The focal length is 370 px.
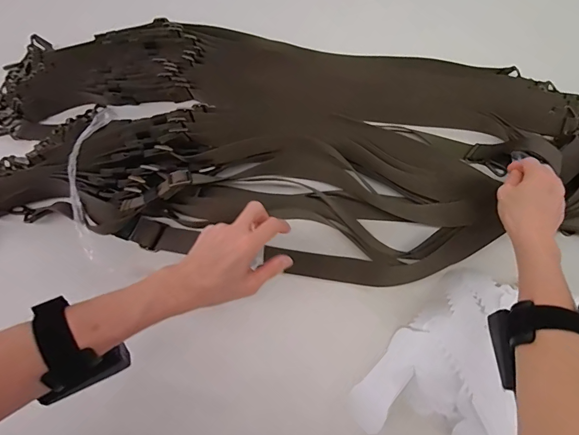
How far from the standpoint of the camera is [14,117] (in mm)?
707

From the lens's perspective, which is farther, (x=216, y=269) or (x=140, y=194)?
(x=140, y=194)

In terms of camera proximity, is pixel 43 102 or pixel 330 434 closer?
pixel 330 434

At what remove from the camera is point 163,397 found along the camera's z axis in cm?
49.3

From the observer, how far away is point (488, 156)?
1.793 feet

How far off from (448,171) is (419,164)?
0.041 metres

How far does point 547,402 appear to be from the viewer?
0.255 metres

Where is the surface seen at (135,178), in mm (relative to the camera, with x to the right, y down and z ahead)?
(-210, -56, 538)

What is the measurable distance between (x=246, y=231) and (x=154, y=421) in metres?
0.272

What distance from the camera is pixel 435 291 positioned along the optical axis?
0.483m

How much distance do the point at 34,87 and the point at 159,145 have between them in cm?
34.0

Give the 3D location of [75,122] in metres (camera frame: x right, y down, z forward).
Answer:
(-0.348, -0.160, 0.642)

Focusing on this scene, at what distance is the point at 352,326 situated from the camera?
504mm

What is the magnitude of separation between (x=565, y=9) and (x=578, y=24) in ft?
0.170

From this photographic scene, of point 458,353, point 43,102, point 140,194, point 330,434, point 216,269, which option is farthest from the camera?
point 43,102

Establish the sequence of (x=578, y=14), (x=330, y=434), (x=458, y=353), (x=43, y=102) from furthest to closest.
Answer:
(x=578, y=14)
(x=43, y=102)
(x=330, y=434)
(x=458, y=353)

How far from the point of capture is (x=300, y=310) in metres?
0.515

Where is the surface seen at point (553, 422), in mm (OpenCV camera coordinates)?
(179, 138, 246)

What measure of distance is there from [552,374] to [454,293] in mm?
210

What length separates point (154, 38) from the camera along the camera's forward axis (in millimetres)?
704

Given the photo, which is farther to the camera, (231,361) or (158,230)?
(158,230)

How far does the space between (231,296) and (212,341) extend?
0.488ft

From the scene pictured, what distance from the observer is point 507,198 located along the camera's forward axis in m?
0.378
